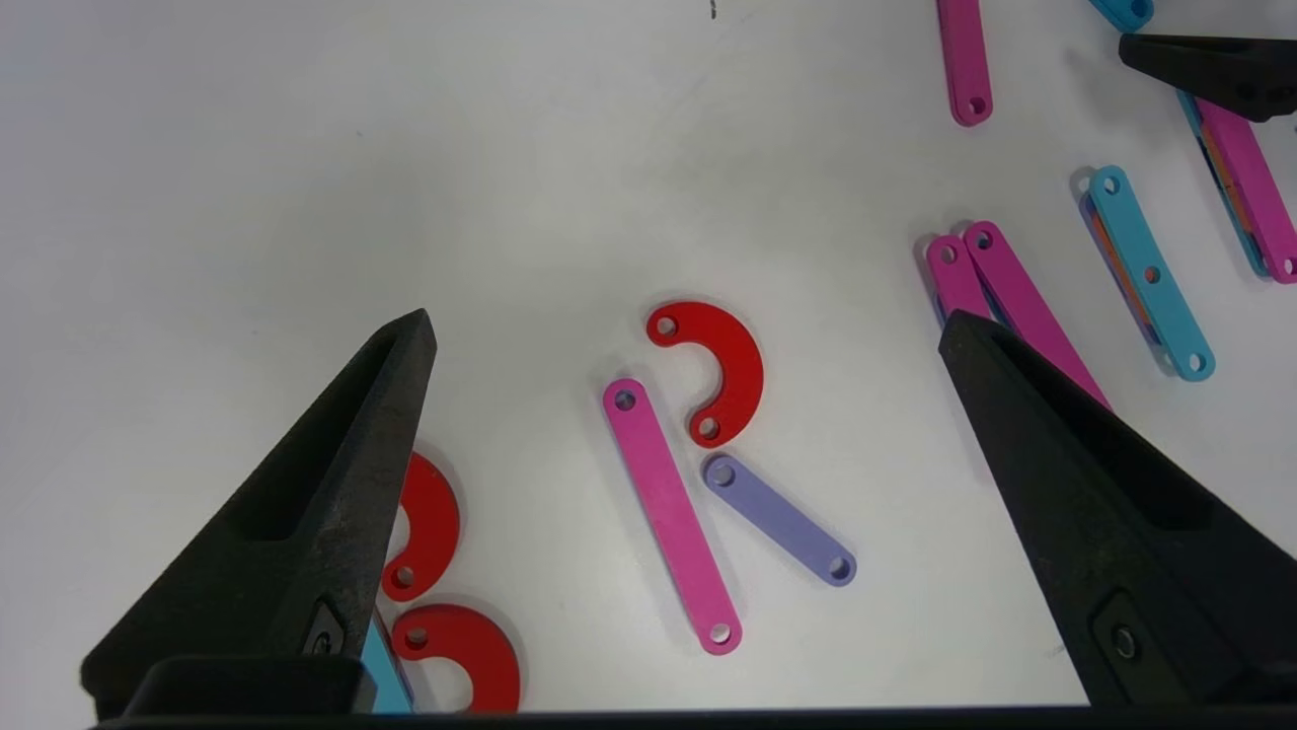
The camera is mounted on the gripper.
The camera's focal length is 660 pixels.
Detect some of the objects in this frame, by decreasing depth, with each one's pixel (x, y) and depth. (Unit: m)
1. magenta plastic strip: [1262, 202]; 0.337 m
2. blue plastic strip: [1113, 197]; 0.326 m
3. magenta plastic strip: [968, 77]; 0.322 m
4. magenta plastic strip: [996, 263]; 0.317 m
5. magenta plastic strip: [954, 273]; 0.313 m
6. purple plastic strip: [727, 477]; 0.305 m
7. red curved plastic piece: [718, 421]; 0.303 m
8. magenta plastic strip: [633, 422]; 0.291 m
9. red curved plastic piece: [464, 636]; 0.284 m
10. red curved plastic piece: [428, 499]; 0.284 m
11. blue plastic strip: [393, 695]; 0.273 m

